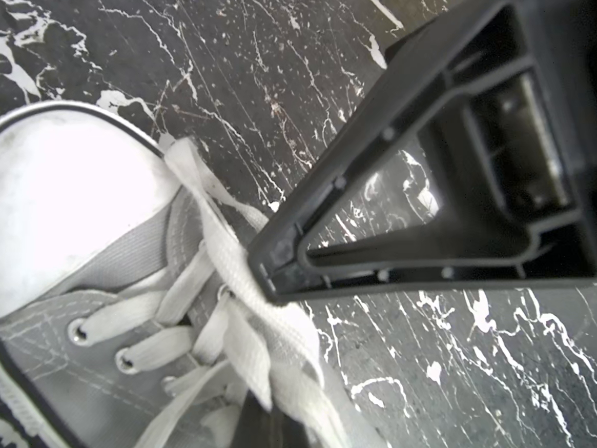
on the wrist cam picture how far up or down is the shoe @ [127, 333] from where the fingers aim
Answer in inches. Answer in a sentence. Relative to where the jaws point in the wrist view, the shoe @ [127, 333] is 0.3 inches up.
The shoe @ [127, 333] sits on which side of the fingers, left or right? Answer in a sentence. The side of the gripper that the shoe @ [127, 333] is on is the left.
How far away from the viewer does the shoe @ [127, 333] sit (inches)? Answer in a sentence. The image puts the shoe @ [127, 333] at a depth of 4.2 inches.
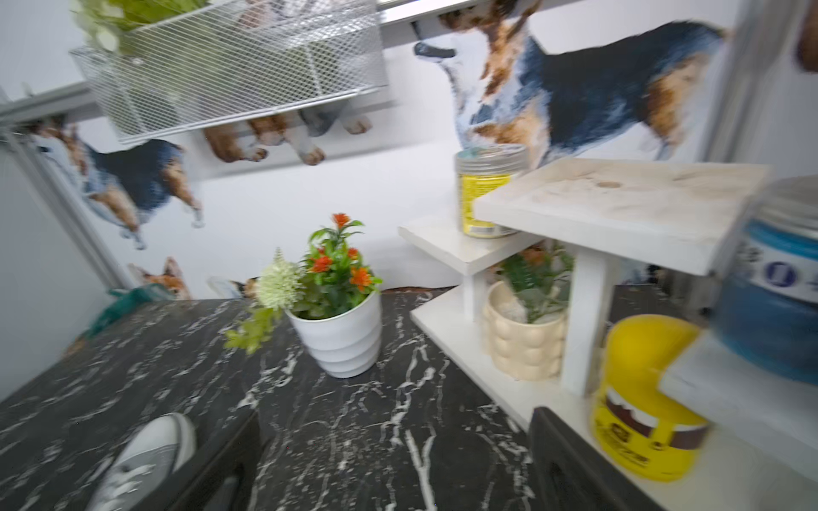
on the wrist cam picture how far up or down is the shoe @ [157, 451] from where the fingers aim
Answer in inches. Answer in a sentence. Relative to where the jaws point in the wrist view, the shoe @ [157, 451] is 9.8 inches down.
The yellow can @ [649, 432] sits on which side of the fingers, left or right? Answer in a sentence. The side of the gripper that the yellow can @ [649, 432] is on is the right.
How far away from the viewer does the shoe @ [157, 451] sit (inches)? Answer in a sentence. The image puts the shoe @ [157, 451] at a depth of 13.1 inches.
